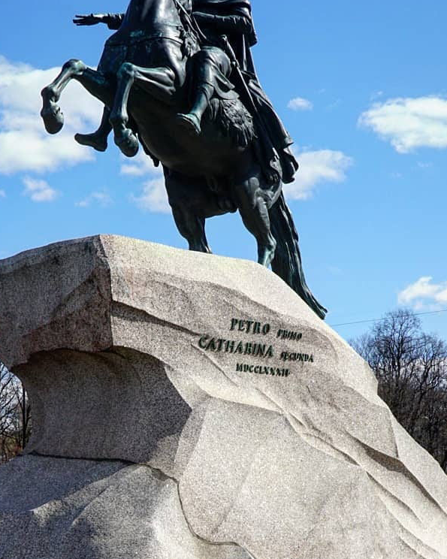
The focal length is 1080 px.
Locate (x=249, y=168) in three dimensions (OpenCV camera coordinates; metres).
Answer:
(0.30, -1.25, 12.27)

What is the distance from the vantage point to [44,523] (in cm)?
761

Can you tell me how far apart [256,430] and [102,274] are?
183 centimetres

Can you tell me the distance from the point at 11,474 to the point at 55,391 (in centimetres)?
79

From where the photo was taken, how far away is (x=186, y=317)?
8.47m

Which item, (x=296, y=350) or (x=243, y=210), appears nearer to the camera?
(x=296, y=350)

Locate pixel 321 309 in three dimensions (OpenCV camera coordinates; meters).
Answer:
(1.15, 0.35, 12.65)

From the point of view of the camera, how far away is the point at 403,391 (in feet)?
129

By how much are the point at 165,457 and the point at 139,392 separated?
61cm

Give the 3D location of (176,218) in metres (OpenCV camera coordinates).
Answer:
(-0.54, -0.70, 12.43)

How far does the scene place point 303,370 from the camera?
942 cm

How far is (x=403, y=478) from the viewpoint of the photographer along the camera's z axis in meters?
10.0

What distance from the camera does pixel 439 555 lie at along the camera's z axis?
9786 mm

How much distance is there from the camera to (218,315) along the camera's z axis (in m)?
8.72

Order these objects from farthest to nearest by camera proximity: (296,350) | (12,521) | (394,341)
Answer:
(394,341) > (296,350) > (12,521)

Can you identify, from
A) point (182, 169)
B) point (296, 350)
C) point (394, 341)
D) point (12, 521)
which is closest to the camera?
point (12, 521)

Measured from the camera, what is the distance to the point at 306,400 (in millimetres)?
9340

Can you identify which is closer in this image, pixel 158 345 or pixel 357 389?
pixel 158 345

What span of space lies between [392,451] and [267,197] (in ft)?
12.3

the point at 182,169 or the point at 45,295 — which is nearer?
the point at 45,295

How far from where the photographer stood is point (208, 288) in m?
8.67

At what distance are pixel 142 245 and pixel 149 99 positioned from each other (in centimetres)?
299

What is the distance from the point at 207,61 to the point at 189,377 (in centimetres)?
414
